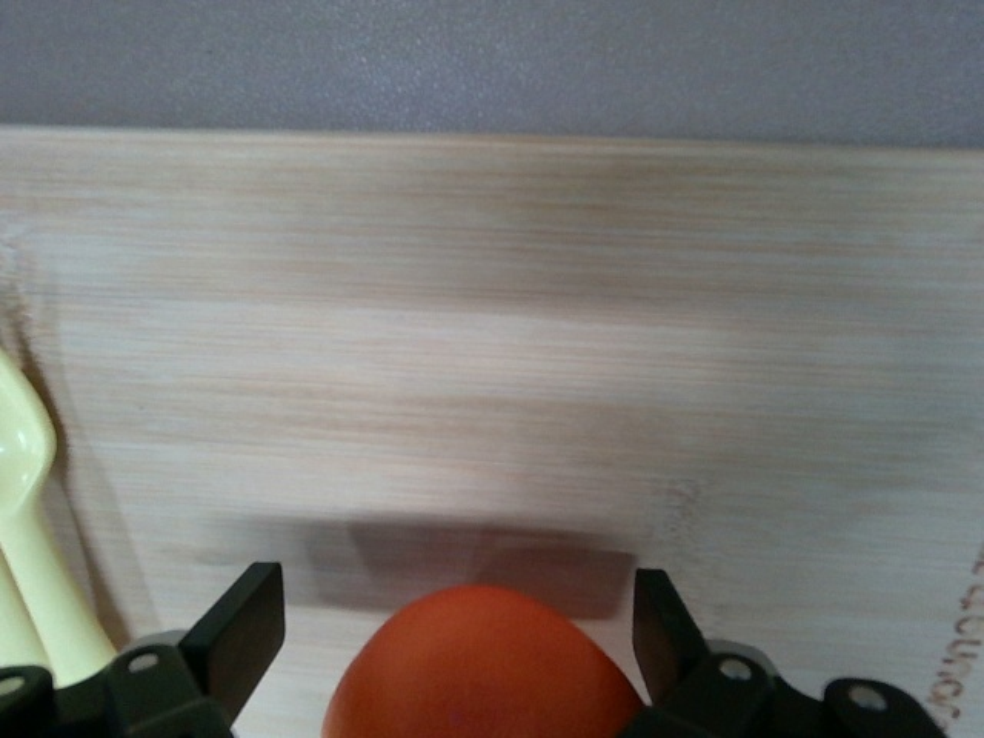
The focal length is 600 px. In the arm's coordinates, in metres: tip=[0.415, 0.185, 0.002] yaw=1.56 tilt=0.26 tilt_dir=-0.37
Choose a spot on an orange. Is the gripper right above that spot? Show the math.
Orange: pixel (472, 661)
Going straight down, the gripper lands at: (459, 600)
Offset right in the image ≈ 0.009 m
Offset up in the image ≈ 0.015 m (as if seen from straight overhead; perspective puts the point's pixel below the landing spot)
Image right, in the arm's axes = (cos(yaw), sin(yaw)) = (cos(1.56), sin(1.56)) = (0.011, 1.000)
Image up, in the arm's axes = (-sin(yaw), cos(yaw)) = (-1.000, 0.011)
Move = offset right * image right + offset up * image up = 0.009 * (0.011, 1.000) + 0.015 * (-1.000, 0.011) = (-0.015, 0.009) m
Target = tip + move = (0.415, 0.185) + (-0.015, 0.009) = (0.400, 0.194) m
Length of the move = sqrt((-0.015)^2 + 0.009^2) = 0.017 m
Lined up (within 0.02 m)? 0.017 < 0.02, so yes
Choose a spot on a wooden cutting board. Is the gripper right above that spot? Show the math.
Wooden cutting board: pixel (394, 368)
Going straight down, the gripper lands at: (459, 600)
Offset right in the image ≈ -0.011 m
Offset up in the image ≈ 0.070 m
Image right, in the arm's axes = (cos(yaw), sin(yaw)) = (cos(1.56), sin(1.56)) = (0.011, 1.000)
Image up, in the arm's axes = (-sin(yaw), cos(yaw)) = (-1.000, 0.011)
Move = offset right * image right + offset up * image up = -0.011 * (0.011, 1.000) + 0.070 * (-1.000, 0.011) = (-0.070, -0.010) m
Target = tip + move = (0.415, 0.185) + (-0.070, -0.010) = (0.345, 0.175) m
Length of the move = sqrt((-0.070)^2 + (-0.010)^2) = 0.071 m
Lined up (within 0.02 m)? 0.071 >= 0.02, so no
